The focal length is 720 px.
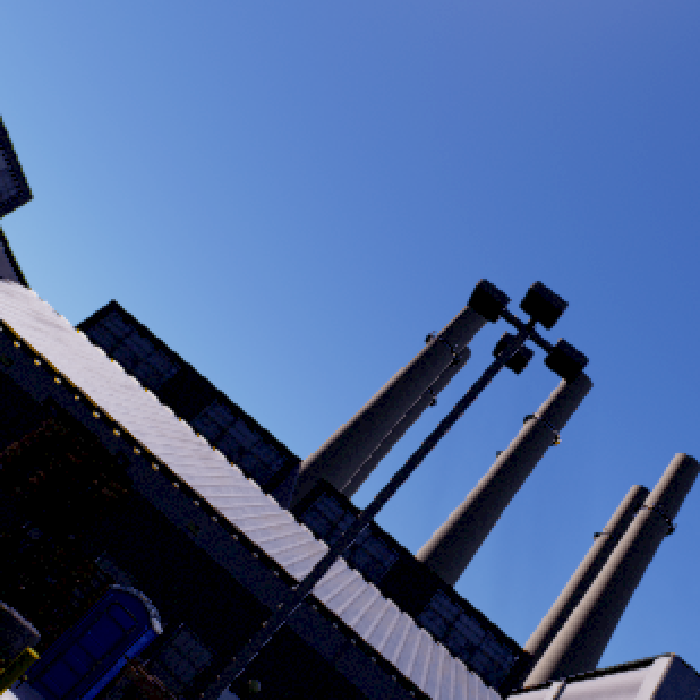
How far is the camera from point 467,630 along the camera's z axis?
27978 millimetres

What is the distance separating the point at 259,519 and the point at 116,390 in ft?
20.8

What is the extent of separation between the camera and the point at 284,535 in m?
22.9

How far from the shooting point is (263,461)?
100ft

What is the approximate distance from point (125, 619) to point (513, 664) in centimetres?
1546

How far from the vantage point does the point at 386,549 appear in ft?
95.8

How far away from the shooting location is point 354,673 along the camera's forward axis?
79.0 ft

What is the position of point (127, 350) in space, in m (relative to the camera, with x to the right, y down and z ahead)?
(-8.98, 0.04, 32.29)

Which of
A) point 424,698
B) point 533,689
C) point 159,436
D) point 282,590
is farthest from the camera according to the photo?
point 533,689

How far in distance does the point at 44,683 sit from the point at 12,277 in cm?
1523

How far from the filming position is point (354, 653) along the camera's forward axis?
24.4 metres

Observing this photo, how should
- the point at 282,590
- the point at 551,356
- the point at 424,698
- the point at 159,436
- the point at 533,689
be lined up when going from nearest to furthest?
1. the point at 551,356
2. the point at 424,698
3. the point at 159,436
4. the point at 282,590
5. the point at 533,689

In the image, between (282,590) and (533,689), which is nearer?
(282,590)

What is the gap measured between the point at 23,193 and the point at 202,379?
9860 millimetres

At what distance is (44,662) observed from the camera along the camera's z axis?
1860 cm

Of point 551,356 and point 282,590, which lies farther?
point 282,590

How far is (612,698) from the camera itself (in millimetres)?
20139

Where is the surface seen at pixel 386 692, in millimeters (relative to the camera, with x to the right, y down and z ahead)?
(1388, 11233, 23874)

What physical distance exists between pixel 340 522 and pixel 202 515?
5964 mm

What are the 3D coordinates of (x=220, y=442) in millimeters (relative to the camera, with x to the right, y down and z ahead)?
(-4944, 3828, 30716)

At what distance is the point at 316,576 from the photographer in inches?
413

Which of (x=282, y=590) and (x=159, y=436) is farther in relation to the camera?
(x=282, y=590)

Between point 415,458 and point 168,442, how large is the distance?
13.3 meters
